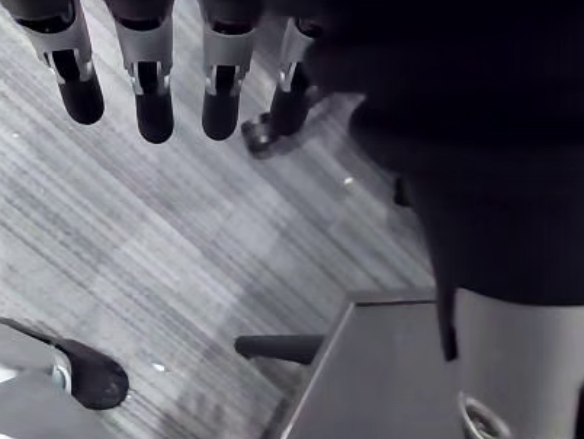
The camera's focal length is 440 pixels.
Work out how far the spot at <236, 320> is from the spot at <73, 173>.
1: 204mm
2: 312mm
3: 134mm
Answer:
2
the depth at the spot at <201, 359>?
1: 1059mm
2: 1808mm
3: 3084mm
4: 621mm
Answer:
4
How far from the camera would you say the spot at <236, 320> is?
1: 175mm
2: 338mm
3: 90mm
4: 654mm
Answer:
4
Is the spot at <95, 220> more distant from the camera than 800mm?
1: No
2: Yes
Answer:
1
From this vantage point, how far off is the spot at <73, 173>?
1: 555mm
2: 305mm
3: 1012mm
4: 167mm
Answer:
1
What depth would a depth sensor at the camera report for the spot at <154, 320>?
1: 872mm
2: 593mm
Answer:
2
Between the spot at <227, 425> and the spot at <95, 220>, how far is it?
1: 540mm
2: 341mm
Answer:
2
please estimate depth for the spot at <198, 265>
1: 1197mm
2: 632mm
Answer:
2
